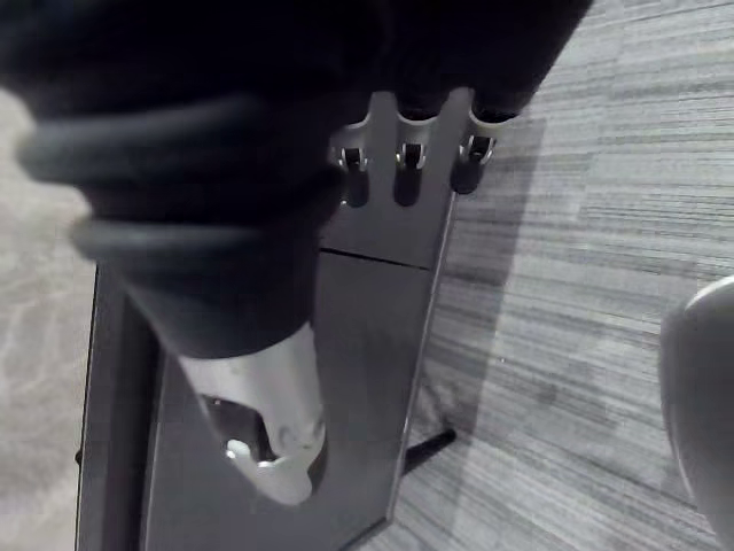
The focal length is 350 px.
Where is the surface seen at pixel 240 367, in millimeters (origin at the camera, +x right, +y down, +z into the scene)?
(-20, 14, 61)

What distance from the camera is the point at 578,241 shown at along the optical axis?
22.06 inches

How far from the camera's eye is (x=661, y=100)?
49.6 centimetres

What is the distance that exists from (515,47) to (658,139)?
61.8 centimetres

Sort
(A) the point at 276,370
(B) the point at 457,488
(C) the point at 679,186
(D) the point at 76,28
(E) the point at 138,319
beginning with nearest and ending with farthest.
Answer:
(D) the point at 76,28 < (A) the point at 276,370 < (E) the point at 138,319 < (C) the point at 679,186 < (B) the point at 457,488

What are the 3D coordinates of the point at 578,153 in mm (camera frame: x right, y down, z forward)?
(355, -215, 556)

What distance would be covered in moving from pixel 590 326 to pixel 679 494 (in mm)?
254

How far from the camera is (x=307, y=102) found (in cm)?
4.9

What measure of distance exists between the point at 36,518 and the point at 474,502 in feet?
2.521

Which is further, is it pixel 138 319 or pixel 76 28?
pixel 138 319

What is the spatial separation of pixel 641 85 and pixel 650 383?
44.0 cm

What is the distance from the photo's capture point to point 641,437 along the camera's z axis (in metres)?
0.505

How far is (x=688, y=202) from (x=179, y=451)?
2.230ft

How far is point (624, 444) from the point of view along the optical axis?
518 mm

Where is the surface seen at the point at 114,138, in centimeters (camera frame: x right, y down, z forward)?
(-3.0, -1.8, 4.2)

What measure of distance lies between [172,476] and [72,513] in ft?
1.783

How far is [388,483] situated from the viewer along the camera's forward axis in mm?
542

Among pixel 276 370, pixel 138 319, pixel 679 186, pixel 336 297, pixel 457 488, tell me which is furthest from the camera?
pixel 457 488

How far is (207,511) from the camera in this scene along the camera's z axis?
0.298 metres

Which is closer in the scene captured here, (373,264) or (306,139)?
(306,139)

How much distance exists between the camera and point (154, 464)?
0.258 metres

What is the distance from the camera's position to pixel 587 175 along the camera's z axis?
54.9cm

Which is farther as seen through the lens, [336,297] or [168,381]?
[336,297]
